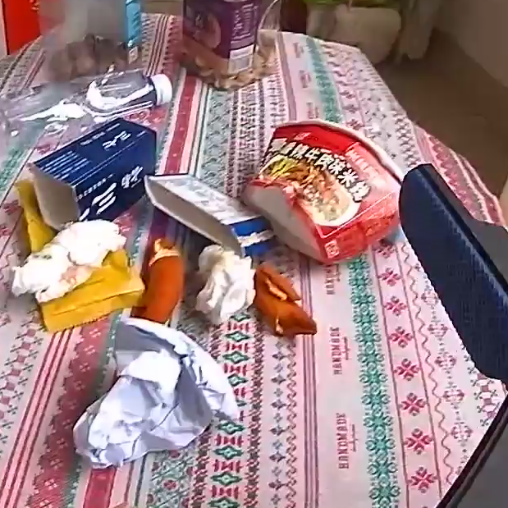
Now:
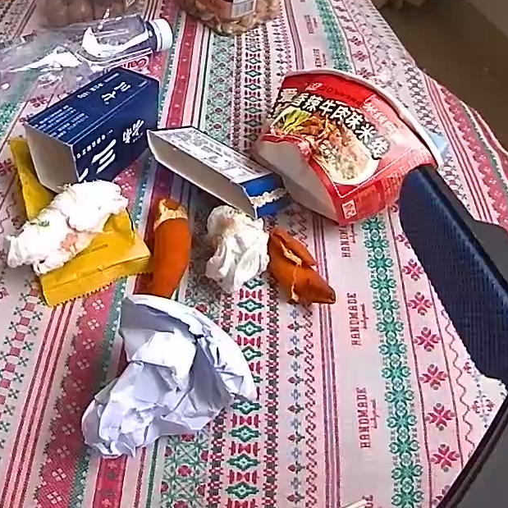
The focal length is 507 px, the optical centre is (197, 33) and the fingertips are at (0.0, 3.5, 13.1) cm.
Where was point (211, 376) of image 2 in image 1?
[194, 393]
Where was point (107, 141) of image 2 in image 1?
[107, 184]
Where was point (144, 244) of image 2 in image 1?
[139, 279]
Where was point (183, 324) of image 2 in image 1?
[169, 345]
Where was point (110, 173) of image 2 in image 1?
[109, 214]
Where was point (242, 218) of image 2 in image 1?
[230, 255]
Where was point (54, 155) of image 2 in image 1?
[57, 196]
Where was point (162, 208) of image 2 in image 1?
[157, 247]
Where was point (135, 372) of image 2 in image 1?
[123, 386]
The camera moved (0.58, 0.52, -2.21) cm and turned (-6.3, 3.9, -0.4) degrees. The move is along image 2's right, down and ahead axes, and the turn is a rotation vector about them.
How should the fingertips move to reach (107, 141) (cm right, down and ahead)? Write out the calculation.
Match in image 1: (107, 184)
Lens distortion: too large to triangulate
Depth: about 35.0 cm
Right of the camera: about -6.4 cm
Down from the camera: about 7.7 cm
From the fingertips = (right, down, depth) - fingertips = (-6.4, 7.7, 35.0) - (0.0, 3.5, 13.1) = (-6.4, 4.2, 21.9) cm
Is that point where the fingertips would close? no
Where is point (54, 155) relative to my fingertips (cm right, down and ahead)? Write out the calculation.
Match in image 1: (57, 196)
Lens distortion: too large to triangulate
Depth: about 32.4 cm
Right of the camera: about -9.6 cm
Down from the camera: about 8.2 cm
From the fingertips = (right, down, depth) - fingertips = (-9.6, 8.2, 32.4) - (0.0, 3.5, 13.1) = (-9.6, 4.7, 19.3) cm
Is that point where the fingertips would close? no
